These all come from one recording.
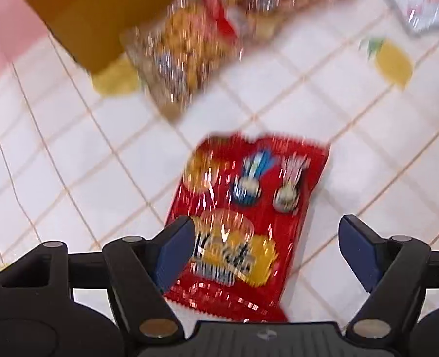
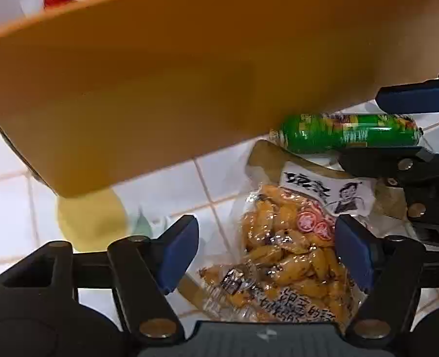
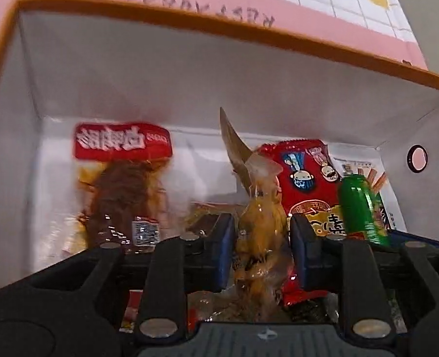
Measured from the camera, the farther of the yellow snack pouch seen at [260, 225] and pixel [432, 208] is pixel [432, 208].
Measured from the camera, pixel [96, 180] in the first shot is 10 inches away.
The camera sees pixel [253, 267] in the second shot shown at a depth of 6 inches.
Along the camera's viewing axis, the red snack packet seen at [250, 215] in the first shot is 8 inches out.
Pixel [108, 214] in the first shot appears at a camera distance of 10 inches.
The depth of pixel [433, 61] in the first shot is 9 inches.
